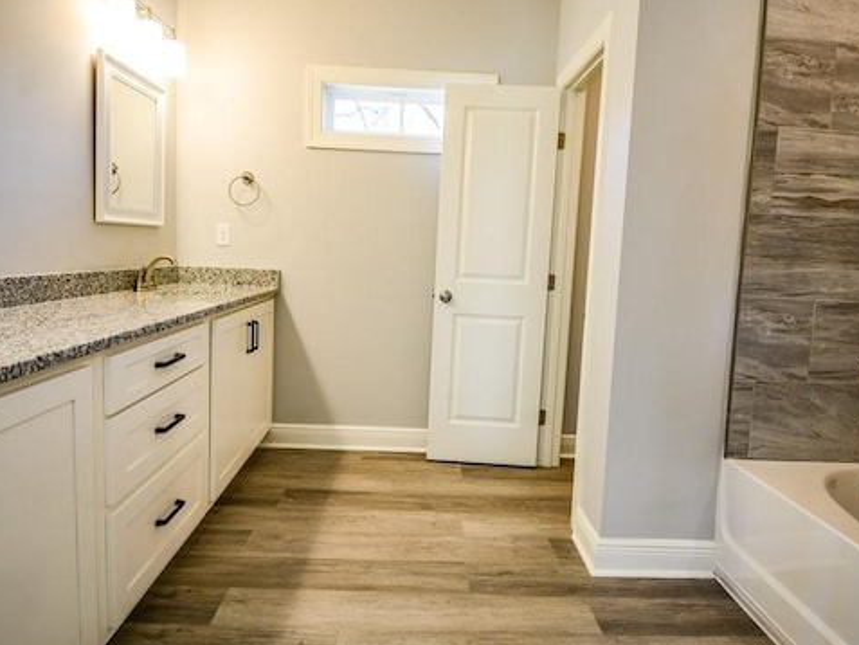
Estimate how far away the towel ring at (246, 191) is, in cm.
247.1
